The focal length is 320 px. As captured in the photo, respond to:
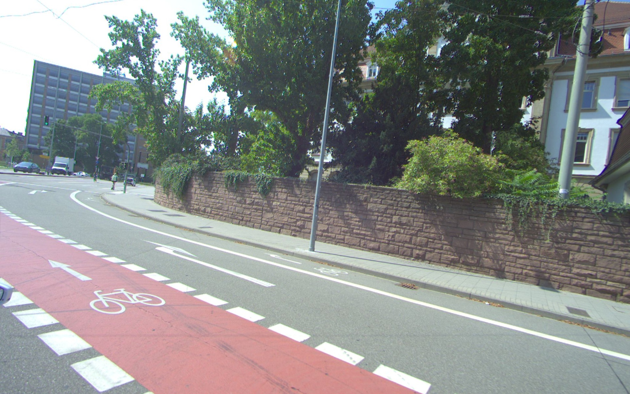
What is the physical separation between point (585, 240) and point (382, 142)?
290 inches

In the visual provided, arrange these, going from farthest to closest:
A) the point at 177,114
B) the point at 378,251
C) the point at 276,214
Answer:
the point at 177,114 > the point at 276,214 > the point at 378,251

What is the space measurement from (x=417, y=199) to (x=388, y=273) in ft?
12.0

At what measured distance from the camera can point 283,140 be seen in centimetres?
1651

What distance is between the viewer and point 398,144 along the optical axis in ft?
54.6

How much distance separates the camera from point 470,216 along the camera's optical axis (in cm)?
1019

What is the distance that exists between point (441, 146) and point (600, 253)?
527 cm

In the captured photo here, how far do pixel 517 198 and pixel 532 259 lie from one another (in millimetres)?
1725

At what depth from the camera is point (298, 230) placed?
1372 cm

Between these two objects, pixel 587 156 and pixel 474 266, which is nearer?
pixel 474 266

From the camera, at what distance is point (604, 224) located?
8.47m

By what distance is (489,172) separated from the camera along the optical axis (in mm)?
10824

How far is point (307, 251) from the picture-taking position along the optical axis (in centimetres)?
1033

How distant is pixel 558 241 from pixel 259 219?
1108cm

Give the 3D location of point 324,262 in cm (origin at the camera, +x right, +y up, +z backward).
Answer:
(22, -158, -931)

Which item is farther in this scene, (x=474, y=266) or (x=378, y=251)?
(x=378, y=251)

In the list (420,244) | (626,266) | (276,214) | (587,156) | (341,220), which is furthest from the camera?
(587,156)

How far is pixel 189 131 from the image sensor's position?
33.8 metres

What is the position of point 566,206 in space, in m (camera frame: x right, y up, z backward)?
(6.82, -0.02, -8.83)

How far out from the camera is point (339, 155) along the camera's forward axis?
1535cm

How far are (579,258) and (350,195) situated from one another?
23.3 ft

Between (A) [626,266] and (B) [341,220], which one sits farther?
(B) [341,220]

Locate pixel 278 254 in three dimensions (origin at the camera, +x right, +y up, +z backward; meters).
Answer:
(-1.13, -1.39, -9.70)
